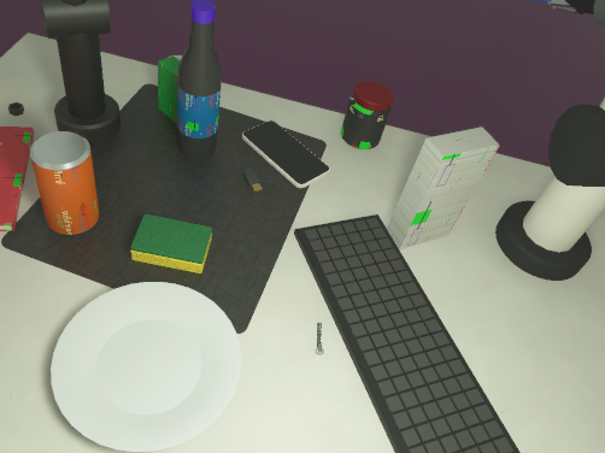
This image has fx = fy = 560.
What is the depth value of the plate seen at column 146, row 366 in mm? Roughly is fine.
Roughly 609 mm.
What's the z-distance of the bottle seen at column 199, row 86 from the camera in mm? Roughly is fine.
744 mm or so.
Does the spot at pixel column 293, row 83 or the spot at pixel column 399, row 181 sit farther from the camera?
The spot at pixel column 293, row 83, I'd say.
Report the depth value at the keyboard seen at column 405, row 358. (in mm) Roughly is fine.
661 mm.
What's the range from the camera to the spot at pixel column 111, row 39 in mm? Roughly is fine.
2633 mm, roughly.
